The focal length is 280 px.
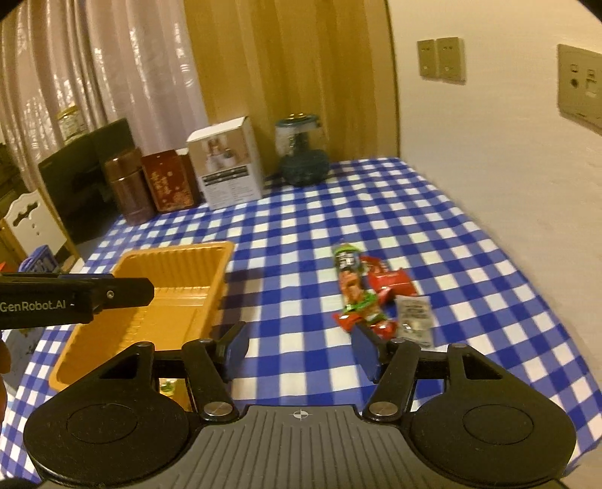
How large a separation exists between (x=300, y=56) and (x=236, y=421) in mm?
734

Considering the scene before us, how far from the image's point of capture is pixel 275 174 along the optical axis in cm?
74.1

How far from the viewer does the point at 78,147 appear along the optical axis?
656mm

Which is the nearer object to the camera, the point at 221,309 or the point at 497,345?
the point at 497,345

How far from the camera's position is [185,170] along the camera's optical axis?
2.018 feet

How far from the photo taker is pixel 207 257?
40.3cm

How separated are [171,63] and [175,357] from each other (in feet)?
5.426

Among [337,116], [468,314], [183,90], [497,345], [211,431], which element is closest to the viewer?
[211,431]

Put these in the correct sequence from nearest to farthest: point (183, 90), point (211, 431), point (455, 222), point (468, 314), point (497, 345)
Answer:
point (211, 431), point (497, 345), point (468, 314), point (455, 222), point (183, 90)

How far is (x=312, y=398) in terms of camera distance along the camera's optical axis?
0.259 meters

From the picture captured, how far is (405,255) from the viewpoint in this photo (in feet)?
1.343

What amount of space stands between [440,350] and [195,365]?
0.916 feet

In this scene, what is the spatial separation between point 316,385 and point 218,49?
72.2cm

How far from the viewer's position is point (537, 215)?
28.0 centimetres

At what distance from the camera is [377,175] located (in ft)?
2.122

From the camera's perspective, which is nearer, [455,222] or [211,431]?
[211,431]

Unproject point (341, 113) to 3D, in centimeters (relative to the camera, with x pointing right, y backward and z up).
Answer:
(10.8, -65.7, 38.3)

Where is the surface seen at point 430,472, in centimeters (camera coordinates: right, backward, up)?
(2.4, -3.6, -3.9)

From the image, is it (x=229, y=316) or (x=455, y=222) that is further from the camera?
(x=455, y=222)

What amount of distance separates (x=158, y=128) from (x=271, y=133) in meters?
1.086

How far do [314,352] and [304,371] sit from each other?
2.6 cm

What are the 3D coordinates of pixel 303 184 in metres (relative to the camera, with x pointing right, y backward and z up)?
(0.007, -0.647, 0.179)

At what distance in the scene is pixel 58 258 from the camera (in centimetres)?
115.8
